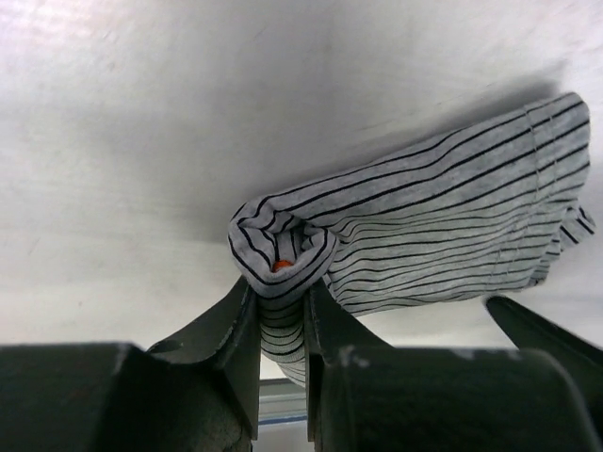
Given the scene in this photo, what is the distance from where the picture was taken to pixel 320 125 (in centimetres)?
11.8

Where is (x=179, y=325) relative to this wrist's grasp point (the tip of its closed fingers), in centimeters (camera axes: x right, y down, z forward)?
(-5.8, 3.2, 4.3)

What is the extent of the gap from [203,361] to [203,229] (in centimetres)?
9.0

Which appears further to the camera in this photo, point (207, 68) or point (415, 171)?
point (415, 171)

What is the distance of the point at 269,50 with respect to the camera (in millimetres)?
98

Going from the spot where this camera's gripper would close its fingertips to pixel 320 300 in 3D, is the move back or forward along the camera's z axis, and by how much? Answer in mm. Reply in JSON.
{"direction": "back", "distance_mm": 46}

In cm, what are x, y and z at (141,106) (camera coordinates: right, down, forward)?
(-4.4, -3.5, 10.3)

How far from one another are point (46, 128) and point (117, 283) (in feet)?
0.25

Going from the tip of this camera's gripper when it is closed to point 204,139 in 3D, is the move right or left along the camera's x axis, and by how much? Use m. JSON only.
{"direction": "left", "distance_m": 0.024}

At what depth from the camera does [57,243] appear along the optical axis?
13.5 centimetres

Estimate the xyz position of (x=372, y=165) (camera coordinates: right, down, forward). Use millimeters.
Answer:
(25, -22, 128)

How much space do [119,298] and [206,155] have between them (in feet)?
0.29

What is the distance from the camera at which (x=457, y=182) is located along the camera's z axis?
0.410 feet

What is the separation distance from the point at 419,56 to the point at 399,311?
0.510 feet

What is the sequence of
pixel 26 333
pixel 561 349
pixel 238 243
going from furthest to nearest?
pixel 26 333, pixel 561 349, pixel 238 243

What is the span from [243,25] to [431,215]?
0.09m

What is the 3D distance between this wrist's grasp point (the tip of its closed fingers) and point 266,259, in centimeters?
3.0

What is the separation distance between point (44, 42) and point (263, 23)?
0.172 ft

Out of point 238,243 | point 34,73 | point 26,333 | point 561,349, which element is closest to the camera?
point 34,73

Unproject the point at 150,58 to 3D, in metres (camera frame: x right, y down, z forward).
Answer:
(-0.038, -0.044, 0.094)

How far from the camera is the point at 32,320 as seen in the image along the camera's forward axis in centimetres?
16.6

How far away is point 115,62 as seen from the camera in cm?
9.3

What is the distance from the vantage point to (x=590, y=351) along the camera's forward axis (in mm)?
146

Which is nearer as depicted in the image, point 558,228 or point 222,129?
point 222,129

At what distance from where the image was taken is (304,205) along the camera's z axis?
12.7 centimetres

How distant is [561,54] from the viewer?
114 mm

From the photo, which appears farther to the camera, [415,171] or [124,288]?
[124,288]
